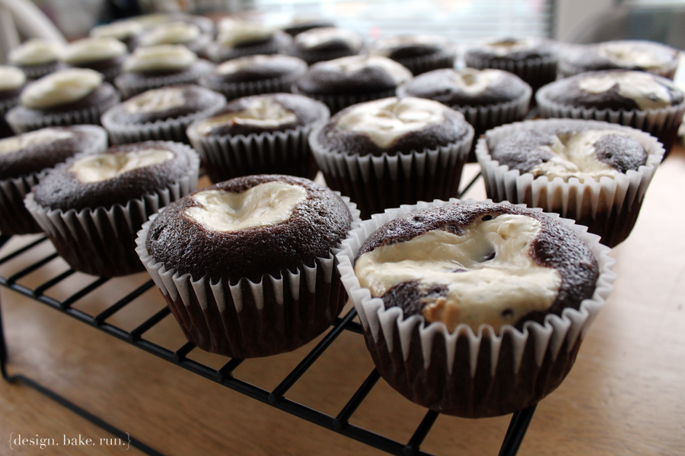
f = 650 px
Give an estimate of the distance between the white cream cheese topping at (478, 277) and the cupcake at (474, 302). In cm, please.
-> 1.0 centimetres
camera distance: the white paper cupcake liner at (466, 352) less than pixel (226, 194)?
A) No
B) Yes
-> B
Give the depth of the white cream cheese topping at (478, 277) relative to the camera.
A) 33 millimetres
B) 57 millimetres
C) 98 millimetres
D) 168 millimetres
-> D
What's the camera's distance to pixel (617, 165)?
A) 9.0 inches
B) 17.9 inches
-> A
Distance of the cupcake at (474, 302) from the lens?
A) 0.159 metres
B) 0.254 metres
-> A
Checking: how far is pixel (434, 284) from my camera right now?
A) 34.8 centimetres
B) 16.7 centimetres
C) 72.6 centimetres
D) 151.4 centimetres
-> B
